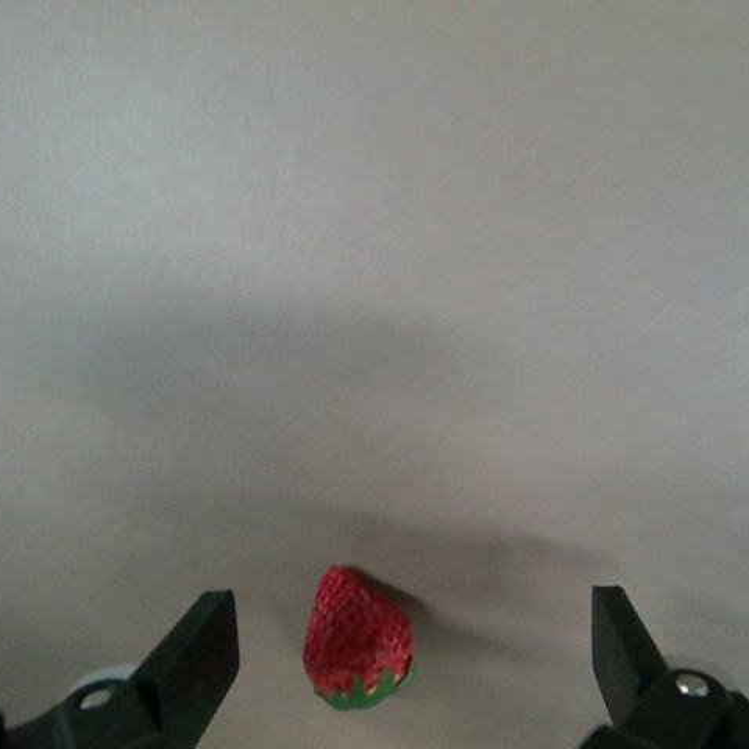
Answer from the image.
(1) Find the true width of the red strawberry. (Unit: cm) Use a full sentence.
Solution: The span of the red strawberry from edge to edge is 3.1 cm.
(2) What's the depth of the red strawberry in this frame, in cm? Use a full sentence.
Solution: The red strawberry appears at a camera distance of 17.0 cm.
